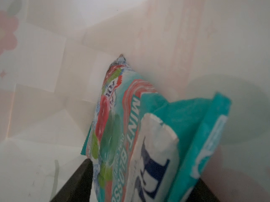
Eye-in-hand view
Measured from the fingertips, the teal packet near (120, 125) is 2.7 centimetres away.
